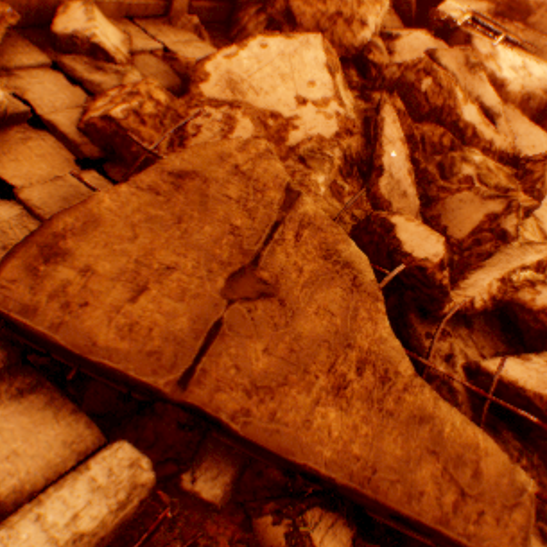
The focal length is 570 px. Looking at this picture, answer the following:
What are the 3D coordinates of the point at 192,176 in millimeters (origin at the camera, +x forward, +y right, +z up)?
(4317, -564, 718)

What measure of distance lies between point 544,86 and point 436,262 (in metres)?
7.46

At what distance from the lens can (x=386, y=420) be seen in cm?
378

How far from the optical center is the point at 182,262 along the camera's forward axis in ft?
13.1

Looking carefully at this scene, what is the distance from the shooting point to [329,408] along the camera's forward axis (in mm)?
3765

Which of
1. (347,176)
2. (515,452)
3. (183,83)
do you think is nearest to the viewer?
(515,452)

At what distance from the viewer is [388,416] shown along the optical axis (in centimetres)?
379

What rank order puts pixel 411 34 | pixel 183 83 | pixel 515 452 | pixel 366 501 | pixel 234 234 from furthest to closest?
pixel 411 34
pixel 183 83
pixel 515 452
pixel 234 234
pixel 366 501

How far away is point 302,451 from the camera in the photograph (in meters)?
3.59

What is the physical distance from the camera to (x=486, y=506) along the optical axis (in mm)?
3675

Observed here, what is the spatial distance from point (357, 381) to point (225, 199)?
1613 millimetres

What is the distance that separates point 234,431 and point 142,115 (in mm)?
3636

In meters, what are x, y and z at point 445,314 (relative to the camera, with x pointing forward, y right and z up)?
(4.84, 1.51, -0.36)

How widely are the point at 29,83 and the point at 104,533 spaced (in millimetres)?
4966

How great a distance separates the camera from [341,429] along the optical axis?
371cm

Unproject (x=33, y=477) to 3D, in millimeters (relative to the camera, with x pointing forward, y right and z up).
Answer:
(3479, -1317, -1143)

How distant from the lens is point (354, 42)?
8324 mm

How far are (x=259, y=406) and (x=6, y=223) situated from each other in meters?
2.77

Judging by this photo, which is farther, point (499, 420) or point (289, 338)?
point (499, 420)

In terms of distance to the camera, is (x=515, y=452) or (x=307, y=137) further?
(x=307, y=137)

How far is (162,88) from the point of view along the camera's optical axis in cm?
632

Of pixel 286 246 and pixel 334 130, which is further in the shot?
pixel 334 130

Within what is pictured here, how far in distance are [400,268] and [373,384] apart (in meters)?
1.07
